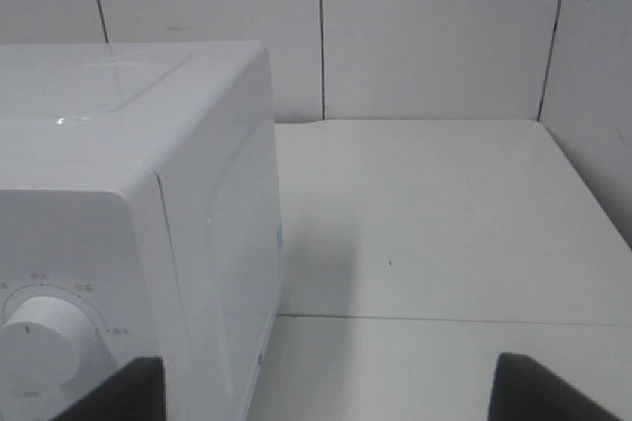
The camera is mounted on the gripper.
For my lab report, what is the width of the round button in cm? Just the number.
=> 3.5
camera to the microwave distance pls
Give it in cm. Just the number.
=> 22.8
